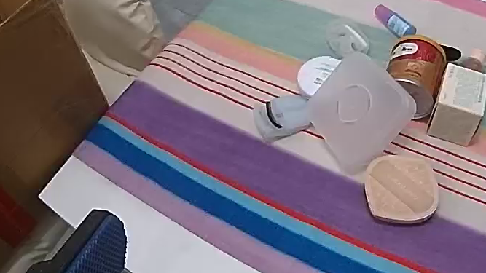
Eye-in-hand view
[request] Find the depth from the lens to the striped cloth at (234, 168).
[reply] Estimated at 16.0 in.
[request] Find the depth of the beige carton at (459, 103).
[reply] Estimated at 14.9 in.
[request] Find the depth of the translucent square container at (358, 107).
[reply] Estimated at 15.2 in.
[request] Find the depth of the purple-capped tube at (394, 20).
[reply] Estimated at 19.8 in.
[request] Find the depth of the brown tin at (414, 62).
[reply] Estimated at 16.1 in.
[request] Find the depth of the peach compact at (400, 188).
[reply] Estimated at 14.4 in.
